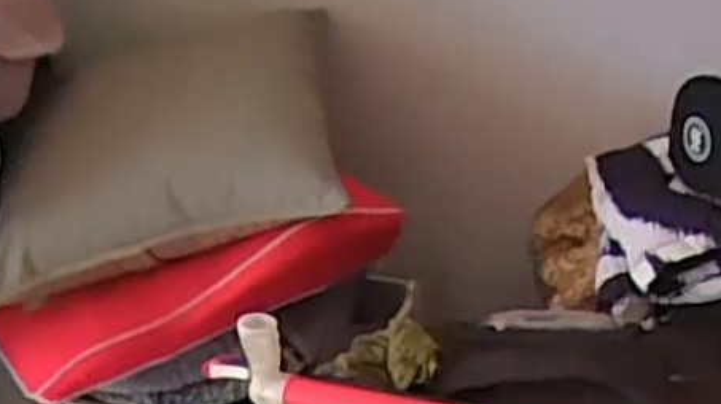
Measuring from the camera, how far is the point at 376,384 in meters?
0.922

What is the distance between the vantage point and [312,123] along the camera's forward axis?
3.838ft

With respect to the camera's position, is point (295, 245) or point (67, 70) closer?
point (295, 245)

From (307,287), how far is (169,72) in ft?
0.979

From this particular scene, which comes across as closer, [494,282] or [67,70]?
[67,70]

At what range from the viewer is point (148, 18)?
1097 mm

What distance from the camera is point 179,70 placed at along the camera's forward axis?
115.2 centimetres

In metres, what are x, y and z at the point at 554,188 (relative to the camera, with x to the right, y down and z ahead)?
(0.255, -0.017, 1.288)

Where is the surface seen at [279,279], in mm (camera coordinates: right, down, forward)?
(-85, 83, 1060)

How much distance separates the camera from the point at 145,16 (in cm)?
108.9

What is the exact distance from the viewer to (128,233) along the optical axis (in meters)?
1.047

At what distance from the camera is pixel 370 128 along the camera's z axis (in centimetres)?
114.5

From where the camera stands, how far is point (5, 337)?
3.418ft

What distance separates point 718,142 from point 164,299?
24.37 inches

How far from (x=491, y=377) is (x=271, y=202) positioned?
28.0 cm

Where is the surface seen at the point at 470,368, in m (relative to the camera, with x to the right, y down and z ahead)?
(0.104, 0.157, 0.918)

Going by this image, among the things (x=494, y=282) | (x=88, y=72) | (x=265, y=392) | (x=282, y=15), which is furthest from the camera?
(x=494, y=282)

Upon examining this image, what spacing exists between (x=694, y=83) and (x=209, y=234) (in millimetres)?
525

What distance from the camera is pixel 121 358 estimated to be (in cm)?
107.1

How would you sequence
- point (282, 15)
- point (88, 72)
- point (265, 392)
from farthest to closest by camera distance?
point (88, 72) → point (282, 15) → point (265, 392)

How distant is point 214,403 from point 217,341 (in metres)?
0.075

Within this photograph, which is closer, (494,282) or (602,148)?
(602,148)

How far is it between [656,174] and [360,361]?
0.392 m
